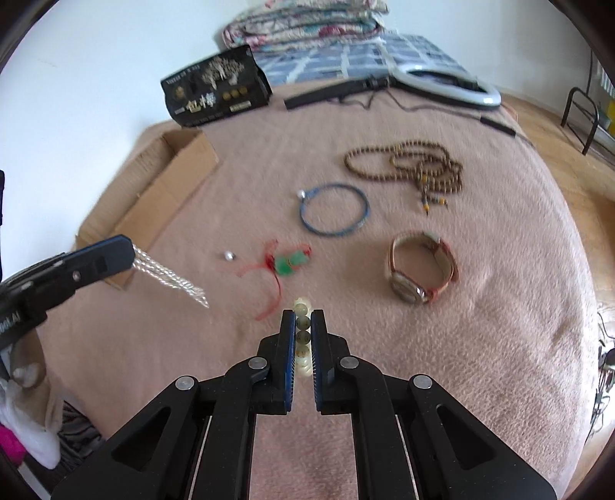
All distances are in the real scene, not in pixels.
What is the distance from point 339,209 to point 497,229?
17.0 cm

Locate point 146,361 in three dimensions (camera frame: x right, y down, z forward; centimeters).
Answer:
(-17.0, 11.5, 19.9)

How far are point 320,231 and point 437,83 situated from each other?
1.220 ft

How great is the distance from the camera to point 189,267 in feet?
0.80

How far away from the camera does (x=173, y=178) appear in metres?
0.27

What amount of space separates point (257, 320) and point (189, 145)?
246mm

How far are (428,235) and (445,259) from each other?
0.03 metres

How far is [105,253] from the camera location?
3.77 inches

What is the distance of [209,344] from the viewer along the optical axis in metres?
0.19

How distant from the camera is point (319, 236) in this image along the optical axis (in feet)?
0.73

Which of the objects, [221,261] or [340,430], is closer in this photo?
[340,430]

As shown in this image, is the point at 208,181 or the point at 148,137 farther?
the point at 148,137

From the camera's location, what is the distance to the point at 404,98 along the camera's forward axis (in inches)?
13.08

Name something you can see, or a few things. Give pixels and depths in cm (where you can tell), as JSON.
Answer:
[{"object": "blue ring", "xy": [333, 210]}, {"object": "green pendant", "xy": [289, 264], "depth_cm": 21.3}, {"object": "pale bead bracelet", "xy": [302, 337]}, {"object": "watch", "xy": [421, 269], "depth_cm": 18.2}, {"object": "brown beads", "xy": [415, 169], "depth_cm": 23.2}, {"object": "silver chain", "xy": [169, 275]}]

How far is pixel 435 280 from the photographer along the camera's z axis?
0.17m

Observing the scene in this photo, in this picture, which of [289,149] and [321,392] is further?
[289,149]

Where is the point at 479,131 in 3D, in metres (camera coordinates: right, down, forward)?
(0.276, -0.194, 0.253)

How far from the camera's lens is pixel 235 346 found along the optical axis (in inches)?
7.40
